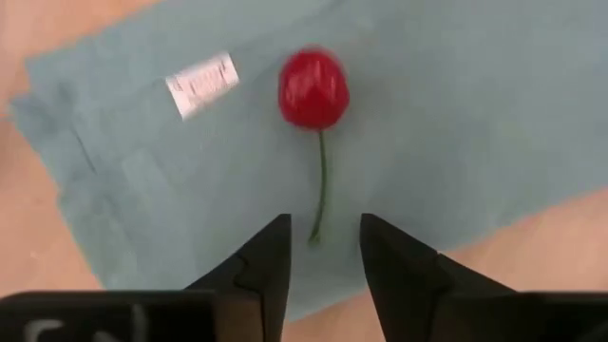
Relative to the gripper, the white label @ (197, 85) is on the left.
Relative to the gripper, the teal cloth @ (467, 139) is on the right.
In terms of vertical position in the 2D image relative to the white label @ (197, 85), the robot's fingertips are further down.
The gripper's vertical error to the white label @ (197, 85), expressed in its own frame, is 4.6 cm up.
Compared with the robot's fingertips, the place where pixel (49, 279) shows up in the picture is lower.
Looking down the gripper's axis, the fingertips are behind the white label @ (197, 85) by 2.0 cm.
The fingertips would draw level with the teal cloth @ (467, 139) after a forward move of 0.8 cm.
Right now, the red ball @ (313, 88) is 4.7 cm from the gripper tips.
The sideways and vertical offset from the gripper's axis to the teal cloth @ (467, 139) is 4.7 cm right and 2.9 cm up.
